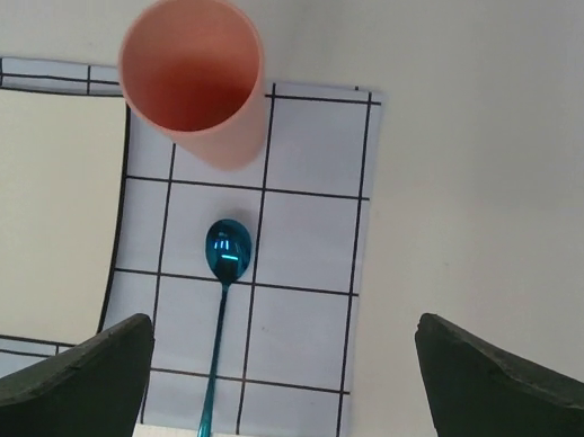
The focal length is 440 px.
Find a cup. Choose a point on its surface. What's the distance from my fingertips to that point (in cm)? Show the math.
Where the fingertips would meet: at (283, 320), depth ≈ 14.9 cm
Cup: at (191, 62), depth ≈ 30.5 cm
Forward = object depth − fingertip depth = 30.5 − 14.9 = 15.6 cm
Right of the fingertips ≈ -6.6 cm
Down from the fingertips ≈ -16.2 cm
Distance = √(forward² + right² + down²) = √(15.6² + (-6.6)² + (-16.2)²) = 23.4 cm
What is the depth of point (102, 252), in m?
0.370
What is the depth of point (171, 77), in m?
0.303
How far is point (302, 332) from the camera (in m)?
0.373
